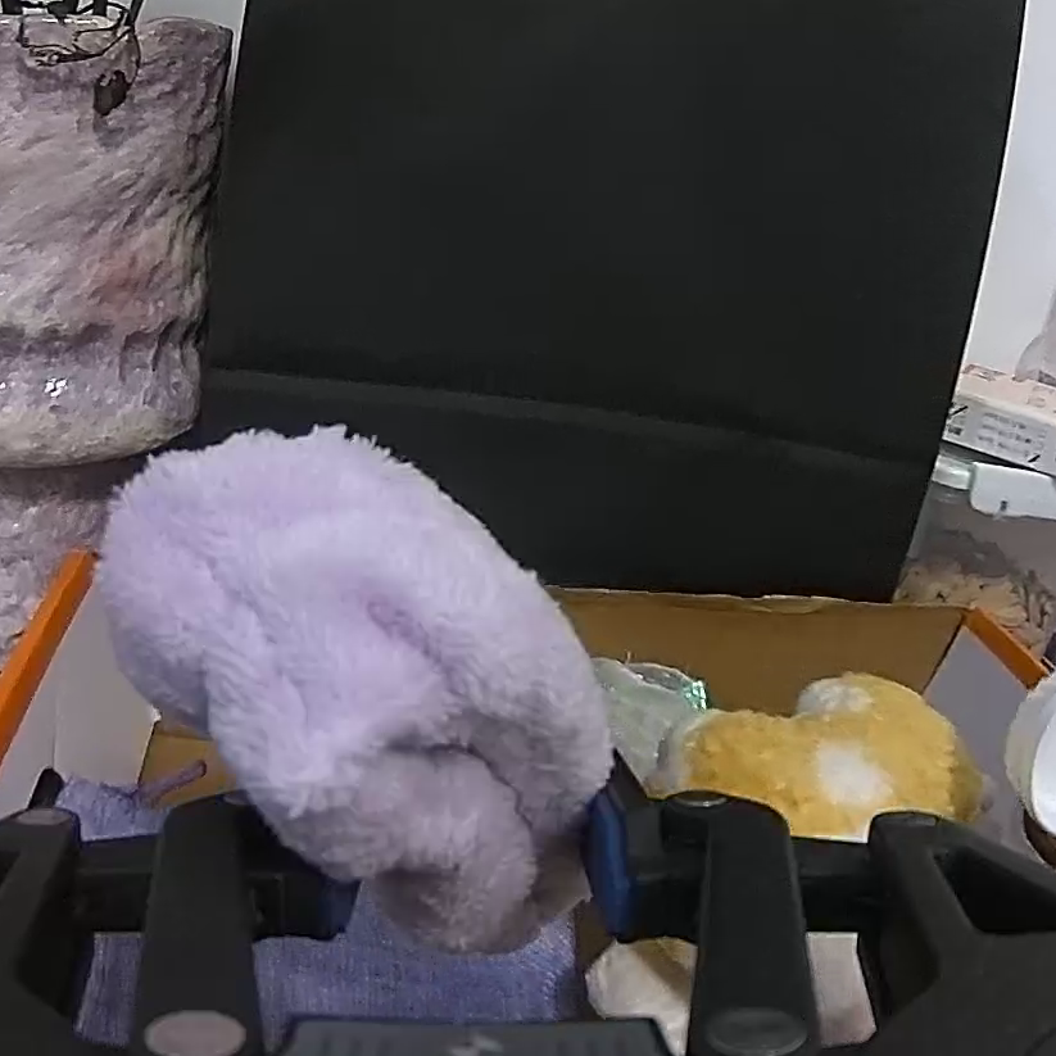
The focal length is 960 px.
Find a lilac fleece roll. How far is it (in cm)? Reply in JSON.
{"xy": [356, 667], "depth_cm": 9.5}
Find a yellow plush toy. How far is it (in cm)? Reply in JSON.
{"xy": [843, 757], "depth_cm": 19.3}
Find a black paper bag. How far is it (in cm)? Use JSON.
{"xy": [612, 180], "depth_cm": 27.9}
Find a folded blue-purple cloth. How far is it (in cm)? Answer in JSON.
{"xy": [433, 975], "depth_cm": 21.7}
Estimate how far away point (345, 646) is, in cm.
9.5
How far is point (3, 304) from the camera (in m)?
0.263
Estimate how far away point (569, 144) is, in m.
0.275
